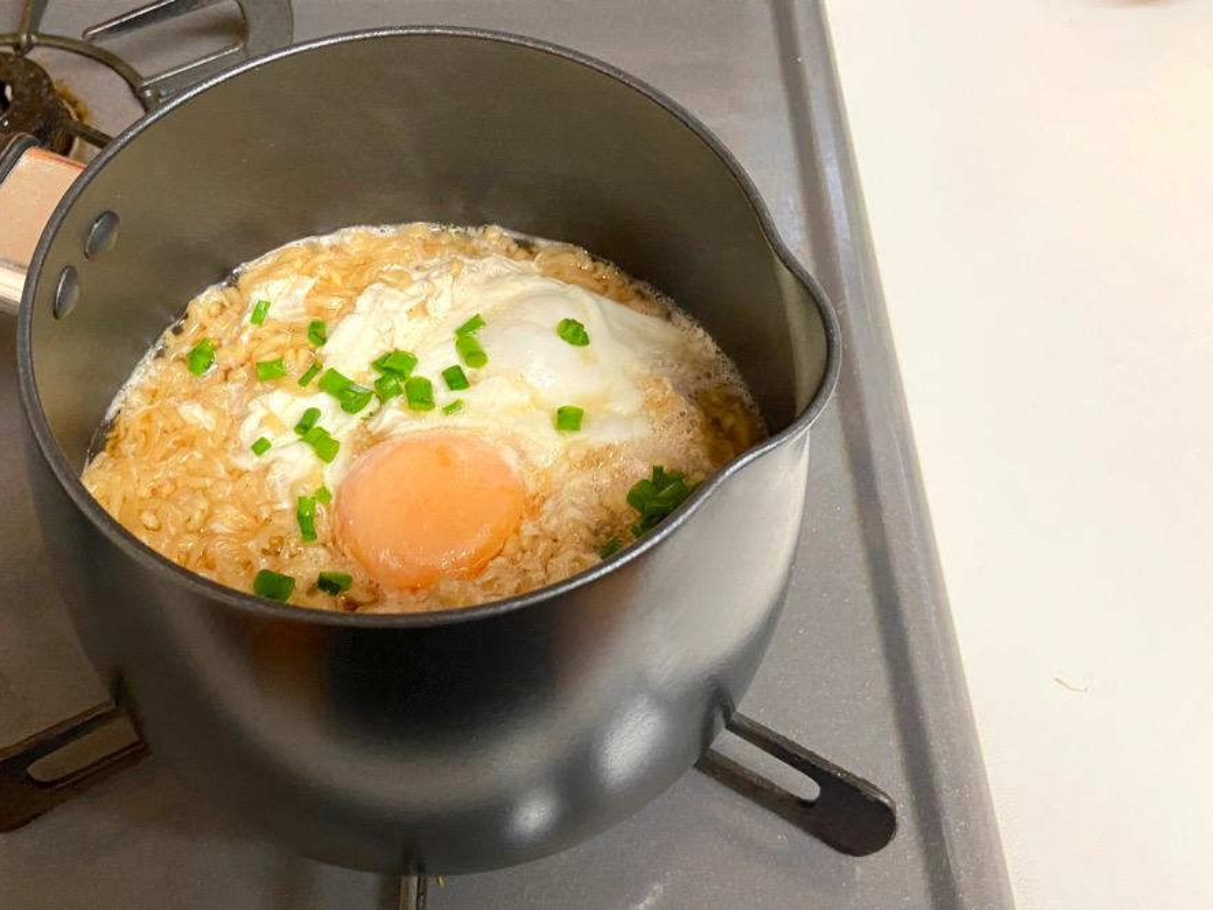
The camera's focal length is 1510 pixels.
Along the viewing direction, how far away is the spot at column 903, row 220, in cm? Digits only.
50.7

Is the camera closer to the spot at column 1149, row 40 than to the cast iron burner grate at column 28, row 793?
nope

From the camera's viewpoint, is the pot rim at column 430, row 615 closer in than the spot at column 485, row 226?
yep

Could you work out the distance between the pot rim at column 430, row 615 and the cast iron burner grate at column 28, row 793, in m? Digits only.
0.155

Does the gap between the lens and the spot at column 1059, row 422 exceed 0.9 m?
nope

